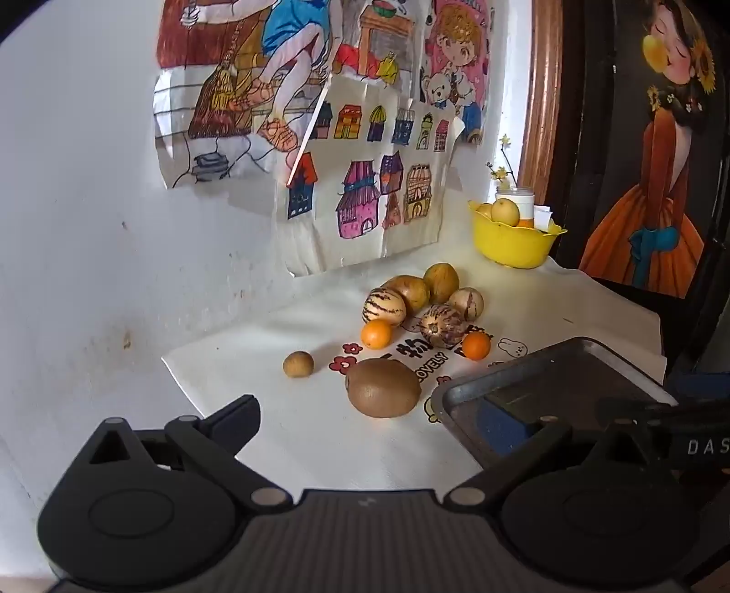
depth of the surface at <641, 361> around 0.386 m
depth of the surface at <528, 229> around 0.553 m
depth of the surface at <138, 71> around 0.187 m
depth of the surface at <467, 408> around 0.311 m
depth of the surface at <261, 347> around 0.361 m
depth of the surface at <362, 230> around 0.486 m
